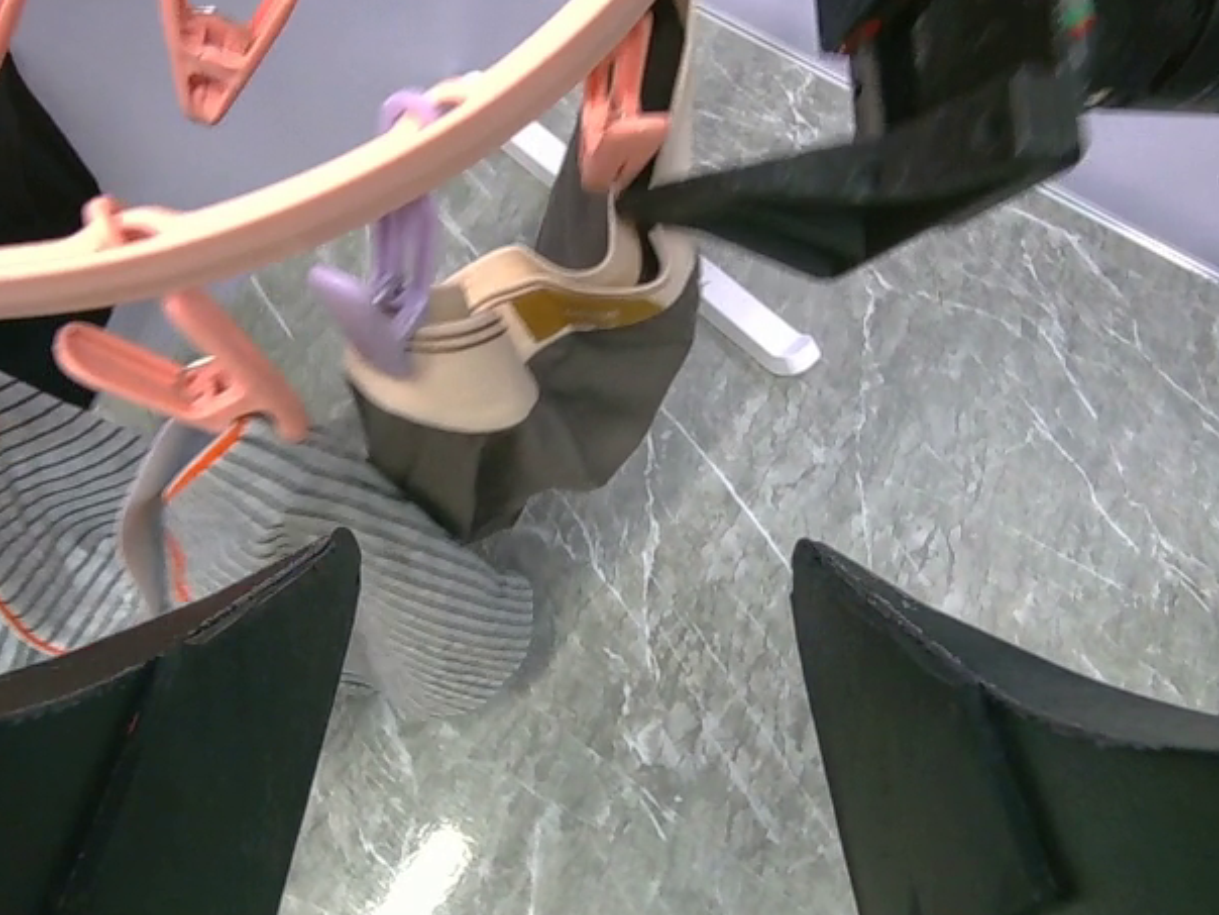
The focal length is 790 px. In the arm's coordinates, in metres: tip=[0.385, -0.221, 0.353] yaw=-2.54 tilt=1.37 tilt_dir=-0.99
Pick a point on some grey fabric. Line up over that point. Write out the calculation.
Grey fabric: pixel (438, 461)
Where the gripper would land: (556, 771)
Offset right in the picture ≈ -0.042 m
Offset up in the picture ≈ 0.065 m
Picture right, in the arm's axes = (cos(yaw), sin(yaw)) = (cos(-2.54), sin(-2.54)) = (-0.824, -0.566)
Picture up, in the arm's axes = (-sin(yaw), cos(yaw)) = (0.566, -0.824)
Move = offset right · picture right + offset up · picture up = -0.042 · (-0.824, -0.566) + 0.065 · (0.566, -0.824) = (0.071, -0.030) m
Target = tip + move = (0.385, -0.221) + (0.071, -0.030) = (0.456, -0.251) m
Distance to move = √(0.071² + (-0.030)²) = 0.077 m
Lined up before the move (within 0.02 m)? 0.077 ≥ 0.02, so no
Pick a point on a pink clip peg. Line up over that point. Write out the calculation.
Pink clip peg: pixel (214, 53)
Where the gripper would land: (556, 771)
Offset right in the picture ≈ -0.100 m
Offset up in the picture ≈ 0.139 m
Picture right, in the arm's axes = (cos(yaw), sin(yaw)) = (cos(-2.54), sin(-2.54)) = (-0.824, -0.566)
Picture up, in the arm's axes = (-sin(yaw), cos(yaw)) = (0.566, -0.824)
Move = offset right · picture right + offset up · picture up = -0.100 · (-0.824, -0.566) + 0.139 · (0.566, -0.824) = (0.161, -0.058) m
Target = tip + move = (0.385, -0.221) + (0.161, -0.058) = (0.546, -0.279) m
Distance to move = √(0.161² + (-0.058)²) = 0.171 m
Lined up before the move (within 0.02 m)? 0.171 ≥ 0.02, so no
